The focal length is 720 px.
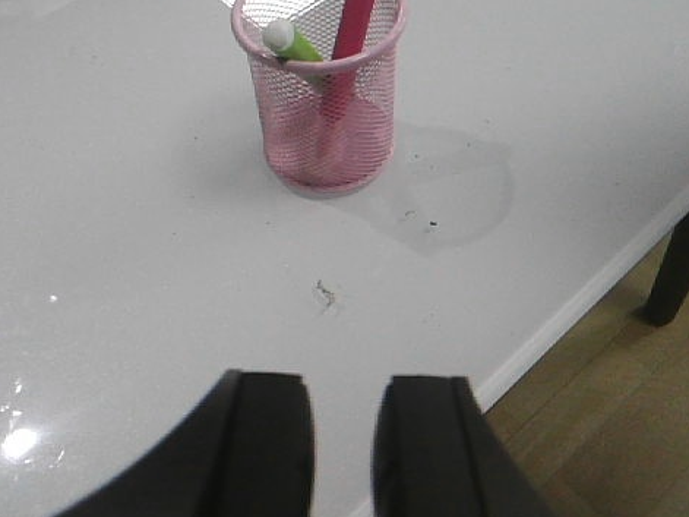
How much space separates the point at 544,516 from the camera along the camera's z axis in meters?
0.083

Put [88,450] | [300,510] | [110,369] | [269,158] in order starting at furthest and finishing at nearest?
[269,158] > [110,369] > [88,450] > [300,510]

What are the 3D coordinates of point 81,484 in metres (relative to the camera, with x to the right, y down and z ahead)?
(-0.122, 0.104, 0.334)

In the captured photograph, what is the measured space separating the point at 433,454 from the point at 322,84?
286 millimetres

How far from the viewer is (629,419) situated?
1.139 metres

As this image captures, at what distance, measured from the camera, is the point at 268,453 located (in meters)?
0.093

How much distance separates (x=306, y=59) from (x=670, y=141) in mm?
231

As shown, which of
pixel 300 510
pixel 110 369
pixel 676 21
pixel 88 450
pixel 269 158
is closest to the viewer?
pixel 300 510

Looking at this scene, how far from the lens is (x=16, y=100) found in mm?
481

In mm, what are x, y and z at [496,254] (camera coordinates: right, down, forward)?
(84, -2, 395)

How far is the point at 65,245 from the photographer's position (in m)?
0.412

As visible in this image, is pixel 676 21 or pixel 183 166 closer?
pixel 183 166

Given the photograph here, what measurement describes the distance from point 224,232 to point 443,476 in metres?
0.337

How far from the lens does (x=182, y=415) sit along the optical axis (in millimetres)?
350

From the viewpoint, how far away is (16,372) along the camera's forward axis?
367 millimetres

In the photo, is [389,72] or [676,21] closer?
[389,72]

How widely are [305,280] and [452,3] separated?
25.3cm

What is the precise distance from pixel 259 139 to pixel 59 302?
154mm

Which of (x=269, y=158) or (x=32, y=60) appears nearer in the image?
(x=269, y=158)

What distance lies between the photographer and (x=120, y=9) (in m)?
0.531

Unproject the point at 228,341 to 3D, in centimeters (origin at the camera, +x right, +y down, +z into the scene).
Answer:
(-6.0, 4.3, 37.2)

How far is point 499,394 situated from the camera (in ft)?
1.152

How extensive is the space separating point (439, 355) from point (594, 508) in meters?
0.842
